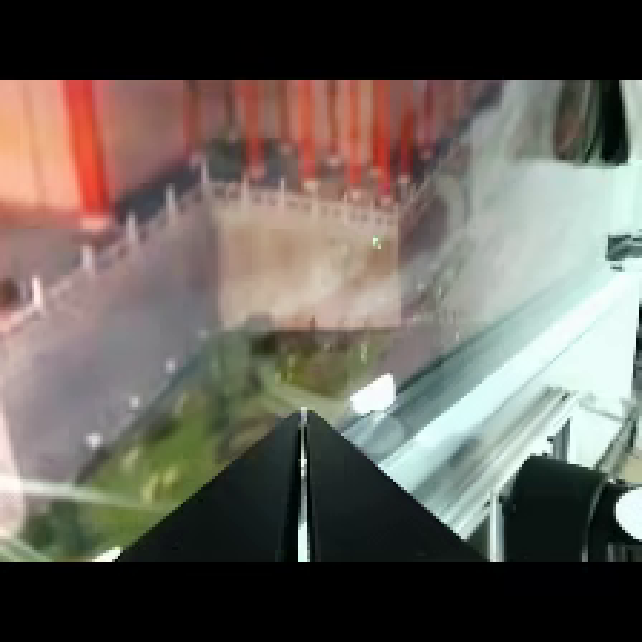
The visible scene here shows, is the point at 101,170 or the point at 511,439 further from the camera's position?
the point at 511,439

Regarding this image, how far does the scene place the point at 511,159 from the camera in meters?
0.578

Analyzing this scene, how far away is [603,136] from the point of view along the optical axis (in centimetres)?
67.4

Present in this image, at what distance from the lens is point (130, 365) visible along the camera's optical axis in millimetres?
306

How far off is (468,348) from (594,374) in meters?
0.384

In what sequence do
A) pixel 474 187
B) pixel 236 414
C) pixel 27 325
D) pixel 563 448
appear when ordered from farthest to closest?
pixel 563 448
pixel 474 187
pixel 236 414
pixel 27 325

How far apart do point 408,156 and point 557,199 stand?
0.295 metres

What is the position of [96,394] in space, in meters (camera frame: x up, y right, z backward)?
(-0.027, -0.087, -0.295)

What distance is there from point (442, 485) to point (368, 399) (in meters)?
0.142

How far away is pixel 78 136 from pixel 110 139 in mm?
14

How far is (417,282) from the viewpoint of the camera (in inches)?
19.48

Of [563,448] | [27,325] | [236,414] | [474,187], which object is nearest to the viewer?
[27,325]

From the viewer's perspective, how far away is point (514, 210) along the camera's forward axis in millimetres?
605

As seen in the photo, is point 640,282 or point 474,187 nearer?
point 474,187

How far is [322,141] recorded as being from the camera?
0.378 metres

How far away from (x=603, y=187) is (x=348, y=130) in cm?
50.9

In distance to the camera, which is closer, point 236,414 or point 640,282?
point 236,414

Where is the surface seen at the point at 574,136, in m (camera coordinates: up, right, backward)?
(0.193, 0.271, -0.677)

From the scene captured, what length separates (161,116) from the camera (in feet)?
0.955

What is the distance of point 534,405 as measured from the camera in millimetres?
742

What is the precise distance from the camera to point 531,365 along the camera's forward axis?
0.676 m

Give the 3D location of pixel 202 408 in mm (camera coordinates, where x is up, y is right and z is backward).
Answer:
(-39, -49, -347)

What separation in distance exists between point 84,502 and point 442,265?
1.060 feet
